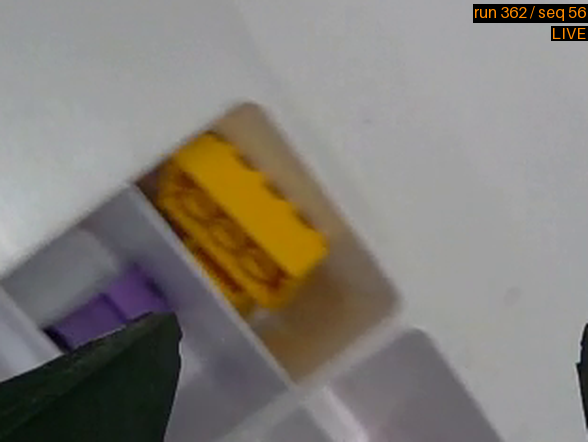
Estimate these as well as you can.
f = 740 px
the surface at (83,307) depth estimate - 292 millimetres
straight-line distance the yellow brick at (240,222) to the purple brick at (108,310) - 66 millimetres
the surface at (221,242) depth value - 289 millimetres
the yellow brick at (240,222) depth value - 272 millimetres
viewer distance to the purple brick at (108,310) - 296 millimetres
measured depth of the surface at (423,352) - 267 millimetres
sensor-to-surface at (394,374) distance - 280 millimetres
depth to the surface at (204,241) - 293 millimetres
